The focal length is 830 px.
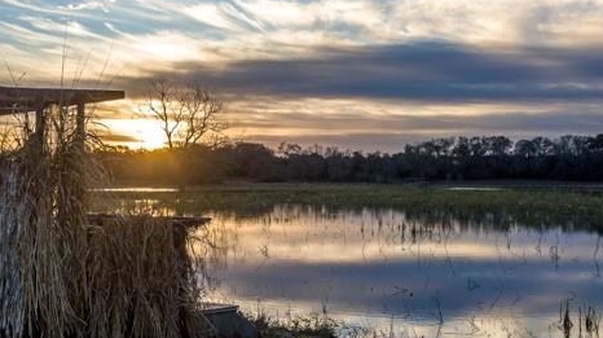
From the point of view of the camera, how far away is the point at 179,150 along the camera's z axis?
60803 millimetres

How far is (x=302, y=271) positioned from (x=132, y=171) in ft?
35.5

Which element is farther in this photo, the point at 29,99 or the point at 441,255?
the point at 441,255

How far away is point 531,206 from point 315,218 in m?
11.6

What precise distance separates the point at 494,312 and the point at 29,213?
955 cm

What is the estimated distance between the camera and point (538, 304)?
620 inches

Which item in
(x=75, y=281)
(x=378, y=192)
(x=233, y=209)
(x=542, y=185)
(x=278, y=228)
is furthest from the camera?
(x=542, y=185)

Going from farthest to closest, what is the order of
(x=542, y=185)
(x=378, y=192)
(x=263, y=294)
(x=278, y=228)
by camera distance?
(x=542, y=185)
(x=378, y=192)
(x=278, y=228)
(x=263, y=294)

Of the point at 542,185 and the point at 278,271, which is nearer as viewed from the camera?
the point at 278,271

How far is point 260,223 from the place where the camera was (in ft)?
111

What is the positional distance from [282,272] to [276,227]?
12.2 meters

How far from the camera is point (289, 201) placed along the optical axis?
49.3 m

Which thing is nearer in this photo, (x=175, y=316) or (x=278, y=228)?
(x=175, y=316)

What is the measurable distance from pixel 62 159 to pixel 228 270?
39.4 ft

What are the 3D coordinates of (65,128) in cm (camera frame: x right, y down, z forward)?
(-236, -40, 825)

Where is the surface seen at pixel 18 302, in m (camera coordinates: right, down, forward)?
(-2.65, 1.25, 7.77)

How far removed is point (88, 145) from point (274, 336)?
414 cm

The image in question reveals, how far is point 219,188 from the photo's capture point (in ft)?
214

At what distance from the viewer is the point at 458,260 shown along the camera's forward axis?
2179cm

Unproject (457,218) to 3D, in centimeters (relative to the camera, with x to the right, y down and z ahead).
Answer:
(681, 215, 3620)

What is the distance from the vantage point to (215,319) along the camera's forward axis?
9391 millimetres

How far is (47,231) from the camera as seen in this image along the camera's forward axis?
7800mm

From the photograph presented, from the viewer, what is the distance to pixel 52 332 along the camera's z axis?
7.71 m
